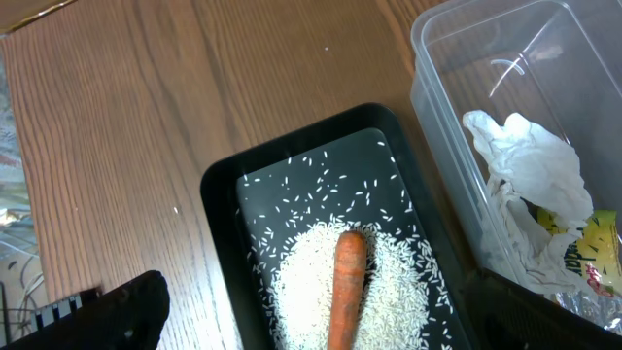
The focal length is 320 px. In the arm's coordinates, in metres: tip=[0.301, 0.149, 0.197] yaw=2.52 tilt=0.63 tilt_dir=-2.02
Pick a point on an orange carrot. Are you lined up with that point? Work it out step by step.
Orange carrot: pixel (347, 282)
Going straight down, the gripper lands at: (337, 249)
Offset right in the image ~ 0.008 m
Offset up in the image ~ -0.027 m
Image right, in the arm's axes = (cos(yaw), sin(yaw)) = (cos(2.52), sin(2.52)) = (-0.813, 0.582)
Image up, in the arm's axes = (-sin(yaw), cos(yaw)) = (-0.582, -0.813)
Move = offset right * image right + offset up * image up = 0.008 * (-0.813, 0.582) + (-0.027) * (-0.582, -0.813) = (0.009, 0.027) m
Target = tip + move = (0.301, 0.149) + (0.009, 0.027) = (0.310, 0.176) m
Distance to move = sqrt(0.009**2 + 0.027**2) = 0.028 m
Lined up (within 0.02 m)? 0.028 >= 0.02, so no
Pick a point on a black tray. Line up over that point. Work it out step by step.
Black tray: pixel (219, 194)
Going straight down, the gripper lands at: (337, 249)
Offset right in the image ~ -0.115 m
Offset up in the image ~ 0.048 m
Image right, in the arm's axes = (cos(yaw), sin(yaw)) = (cos(2.52), sin(2.52)) = (-0.813, 0.582)
Image up, in the arm's axes = (-sin(yaw), cos(yaw)) = (-0.582, -0.813)
Move = offset right * image right + offset up * image up = -0.115 * (-0.813, 0.582) + 0.048 * (-0.582, -0.813) = (0.066, -0.106) m
Target = tip + move = (0.301, 0.149) + (0.066, -0.106) = (0.367, 0.043) m
Distance to move = sqrt(0.066**2 + (-0.106)**2) = 0.125 m
Lined up before the move (within 0.02 m)? 0.125 >= 0.02, so no
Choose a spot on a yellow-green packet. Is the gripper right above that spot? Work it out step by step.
Yellow-green packet: pixel (593, 254)
Going straight down, the gripper lands at: (337, 249)
Offset right in the image ~ 0.207 m
Offset up in the image ~ -0.001 m
Image right, in the arm's axes = (cos(yaw), sin(yaw)) = (cos(2.52), sin(2.52)) = (-0.813, 0.582)
Image up, in the arm's axes = (-sin(yaw), cos(yaw)) = (-0.582, -0.813)
Move = offset right * image right + offset up * image up = 0.207 * (-0.813, 0.582) + (-0.001) * (-0.582, -0.813) = (-0.168, 0.121) m
Target = tip + move = (0.301, 0.149) + (-0.168, 0.121) = (0.133, 0.270) m
Distance to move = sqrt((-0.168)**2 + 0.121**2) = 0.207 m
Lined up (within 0.02 m)? 0.207 >= 0.02, so no
